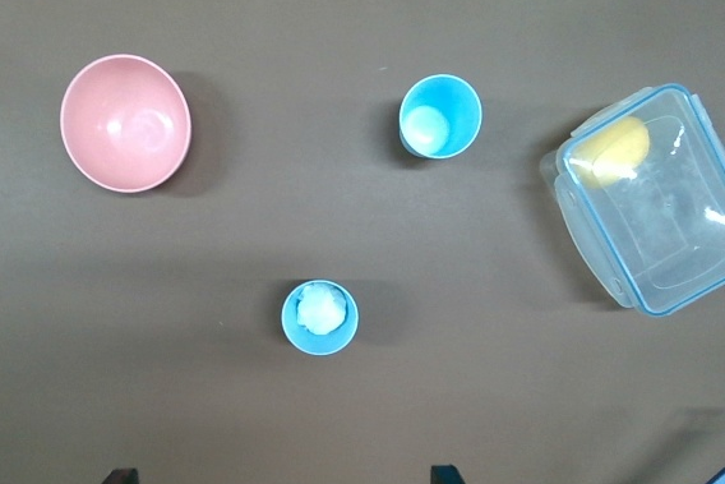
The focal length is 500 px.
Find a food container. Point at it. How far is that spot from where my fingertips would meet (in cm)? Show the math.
Where the fingertips would meet: pixel (286, 473), depth ≈ 16.4 cm
Food container: pixel (656, 227), depth ≈ 48.6 cm
Ahead = object depth - fingertip depth = 48.6 - 16.4 = 32.2 cm
Right of the fingertips ≈ 34.6 cm
Down from the fingertips ≈ -12.5 cm
Distance = sqrt(ahead^2 + right^2 + down^2) = sqrt(32.2^2 + 34.6^2 + (-12.5)^2) = 48.9 cm
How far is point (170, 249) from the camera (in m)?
0.569
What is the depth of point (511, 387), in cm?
58.0
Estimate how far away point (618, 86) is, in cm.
52.3
